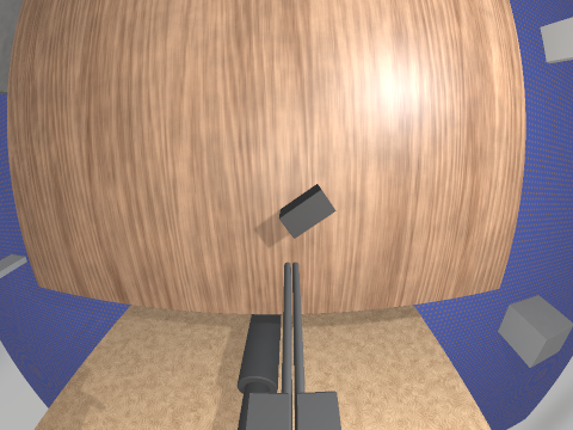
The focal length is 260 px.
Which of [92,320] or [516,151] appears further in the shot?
[92,320]

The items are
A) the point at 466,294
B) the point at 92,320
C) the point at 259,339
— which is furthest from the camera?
the point at 92,320

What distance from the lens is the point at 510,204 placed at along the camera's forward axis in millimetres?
379

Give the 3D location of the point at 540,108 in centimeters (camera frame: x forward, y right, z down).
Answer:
(104.2, 170.0, -71.6)

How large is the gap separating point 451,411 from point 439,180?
0.58 metres

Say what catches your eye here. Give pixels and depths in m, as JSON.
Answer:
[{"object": "block", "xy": [306, 212], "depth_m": 0.337}]

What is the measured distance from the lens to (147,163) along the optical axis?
1.212 feet

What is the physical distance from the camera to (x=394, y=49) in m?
0.32

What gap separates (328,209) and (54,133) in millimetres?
535

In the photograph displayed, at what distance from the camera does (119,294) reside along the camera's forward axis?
44.1cm

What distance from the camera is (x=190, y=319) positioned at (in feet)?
2.86

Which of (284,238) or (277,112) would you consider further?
(284,238)

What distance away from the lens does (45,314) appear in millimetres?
1560

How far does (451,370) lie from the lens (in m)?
0.56

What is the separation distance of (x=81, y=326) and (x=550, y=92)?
4.03 meters

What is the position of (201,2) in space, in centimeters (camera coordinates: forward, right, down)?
(29.7, -13.4, -33.2)

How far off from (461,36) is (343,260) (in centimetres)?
44.6

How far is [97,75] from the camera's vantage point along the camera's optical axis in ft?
1.07
